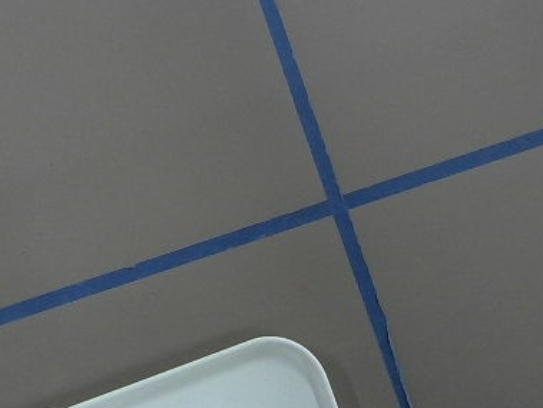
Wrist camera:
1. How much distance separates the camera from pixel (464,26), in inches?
Depth: 16.8 in.
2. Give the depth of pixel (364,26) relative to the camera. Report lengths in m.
The depth is 0.430 m.
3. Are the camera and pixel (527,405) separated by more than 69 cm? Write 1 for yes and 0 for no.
0
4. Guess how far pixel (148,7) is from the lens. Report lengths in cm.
It's roughly 43.9 cm from the lens.
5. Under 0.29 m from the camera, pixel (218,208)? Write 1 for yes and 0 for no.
0
